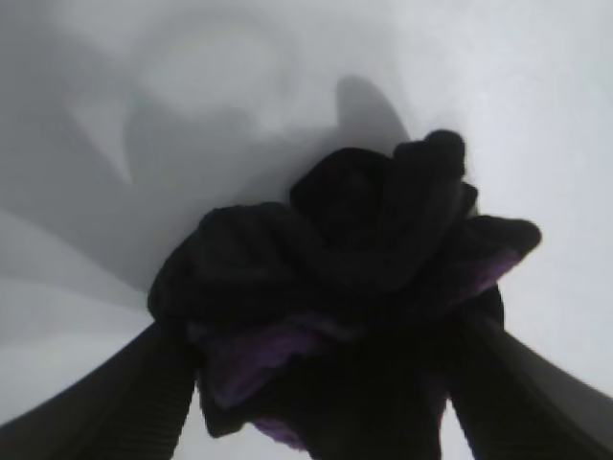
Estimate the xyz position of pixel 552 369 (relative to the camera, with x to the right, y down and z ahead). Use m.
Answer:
(0.043, 0.027, 0.089)

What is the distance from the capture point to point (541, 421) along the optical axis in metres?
0.076

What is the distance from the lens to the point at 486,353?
97 mm

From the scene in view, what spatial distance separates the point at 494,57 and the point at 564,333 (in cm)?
10.0

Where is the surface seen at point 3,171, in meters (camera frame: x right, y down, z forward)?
(-0.078, -0.012, 0.126)

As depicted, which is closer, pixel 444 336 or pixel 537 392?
pixel 537 392

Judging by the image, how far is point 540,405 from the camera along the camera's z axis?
7.7 cm

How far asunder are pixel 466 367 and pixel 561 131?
8.0 centimetres

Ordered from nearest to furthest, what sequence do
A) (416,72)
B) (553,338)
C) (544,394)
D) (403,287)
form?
(544,394) < (403,287) < (416,72) < (553,338)

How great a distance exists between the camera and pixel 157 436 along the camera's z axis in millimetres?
98

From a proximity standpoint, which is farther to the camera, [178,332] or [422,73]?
[422,73]

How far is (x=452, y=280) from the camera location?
10.3 centimetres

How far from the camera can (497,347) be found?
9.6 cm

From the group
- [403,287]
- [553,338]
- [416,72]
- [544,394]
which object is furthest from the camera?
[553,338]

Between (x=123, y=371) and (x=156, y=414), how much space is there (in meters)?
0.014

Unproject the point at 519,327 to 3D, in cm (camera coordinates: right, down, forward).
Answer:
(7.2, 3.7, 16.9)

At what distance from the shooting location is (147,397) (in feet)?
0.304

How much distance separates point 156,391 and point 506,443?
6.6cm

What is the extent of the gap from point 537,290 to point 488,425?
8.1cm

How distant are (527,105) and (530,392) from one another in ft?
0.291

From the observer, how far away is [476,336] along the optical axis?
102 millimetres

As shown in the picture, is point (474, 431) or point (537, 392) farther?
point (474, 431)

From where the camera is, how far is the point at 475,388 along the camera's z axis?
103mm
